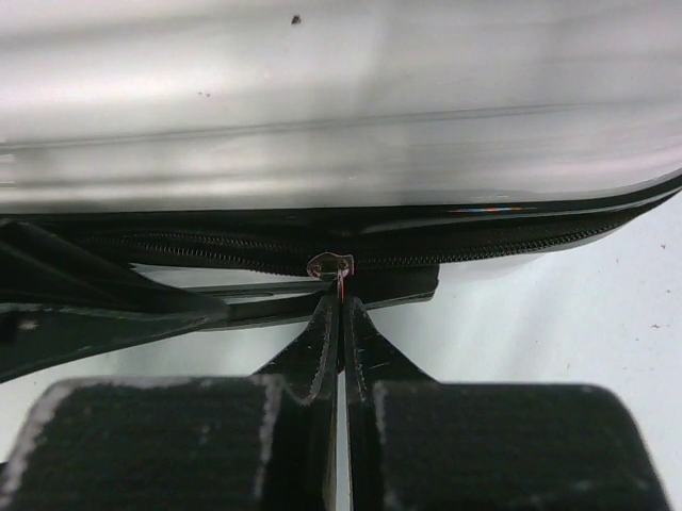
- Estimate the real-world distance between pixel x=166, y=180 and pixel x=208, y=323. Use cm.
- I'd say 6 cm.
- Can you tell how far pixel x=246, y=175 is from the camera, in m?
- Around 0.14 m.
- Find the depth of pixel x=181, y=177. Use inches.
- Close to 6 in.
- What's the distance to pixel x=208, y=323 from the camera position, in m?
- Roughly 0.17 m.
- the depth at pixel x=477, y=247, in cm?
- 16 cm.
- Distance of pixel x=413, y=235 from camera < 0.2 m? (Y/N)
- Y
